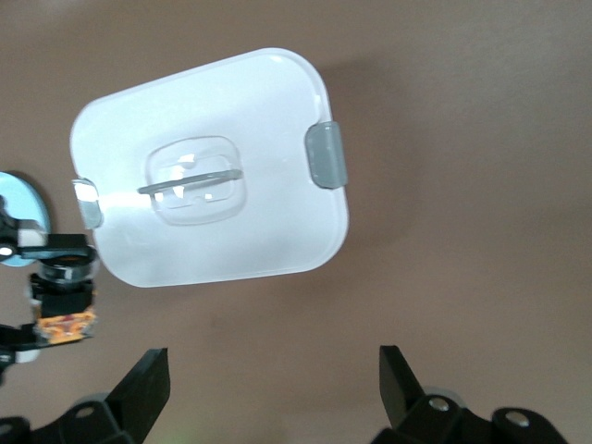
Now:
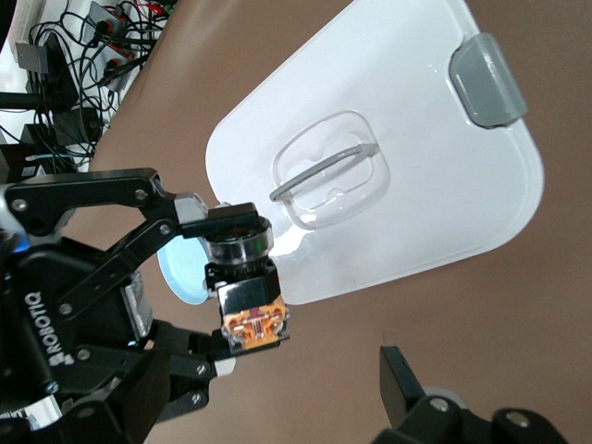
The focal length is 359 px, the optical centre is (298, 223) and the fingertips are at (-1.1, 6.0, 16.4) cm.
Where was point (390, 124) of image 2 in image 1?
[255, 160]
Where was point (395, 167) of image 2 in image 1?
[251, 194]
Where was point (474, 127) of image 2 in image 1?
[312, 183]
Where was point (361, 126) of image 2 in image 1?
[232, 152]
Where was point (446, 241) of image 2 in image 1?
[273, 259]
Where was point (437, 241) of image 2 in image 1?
[267, 258]
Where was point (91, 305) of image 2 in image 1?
out of view
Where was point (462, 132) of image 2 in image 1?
[304, 184]
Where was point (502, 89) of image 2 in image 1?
[334, 164]
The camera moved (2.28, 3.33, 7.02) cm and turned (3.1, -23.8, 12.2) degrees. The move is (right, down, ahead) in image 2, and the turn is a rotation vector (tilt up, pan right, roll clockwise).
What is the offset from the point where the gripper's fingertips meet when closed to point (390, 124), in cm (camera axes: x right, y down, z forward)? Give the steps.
Match in image 1: (255, 160)
Lens distortion: small
With the camera's turn undone = (255, 160) rotated by (-3.1, 23.8, -12.2) degrees = (395, 173)
Parallax in y = 173 − 124 = 49 px
Pixels from centre = 173 − 223 = -50 px
Depth = (focal length × move down − pixels from centre × move ahead) / parallax = (359 × 3.33 − (-50) × 7.02) / 49 = (1195.47 − (-351)) / 49 = 1546.47 / 49 = 31.6 cm
Right of the camera = (x − centre x) × depth / focal length = (390 − 298) × 31.6 / 359 = 8.1 cm
Down from the camera = (y − centre y) × depth / focal length = (124 − 223) × 31.6 / 359 = -8.7 cm
From the fingertips = (right, down, depth) − fingertips = (8.1, -8.7, 31.6) − (-1.1, 6.0, 16.4) = (9.2, -14.7, 15.2) cm
Is that point where the fingertips would close? no
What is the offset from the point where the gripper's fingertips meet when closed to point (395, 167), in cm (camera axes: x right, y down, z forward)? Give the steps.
Match in image 1: (251, 194)
Lens distortion: small
With the camera's turn undone = (251, 194) rotated by (-3.1, 23.8, -12.2) degrees = (399, 208)
Parallax in y = 208 − 167 = 41 px
Pixels from centre = 208 − 223 = -15 px
Depth = (focal length × move down − pixels from centre × move ahead) / parallax = (359 × 3.33 − (-15) × 7.02) / 41 = (1195.47 − (-105.3)) / 41 = 1300.77 / 41 = 31.7 cm
Right of the camera = (x − centre x) × depth / focal length = (395 − 298) × 31.7 / 359 = 8.6 cm
Down from the camera = (y − centre y) × depth / focal length = (167 − 223) × 31.7 / 359 = -4.9 cm
From the fingertips = (right, down, depth) − fingertips = (8.6, -4.9, 31.7) − (-1.1, 6.0, 16.4) = (9.7, -10.9, 15.3) cm
Is that point where the fingertips would close? no
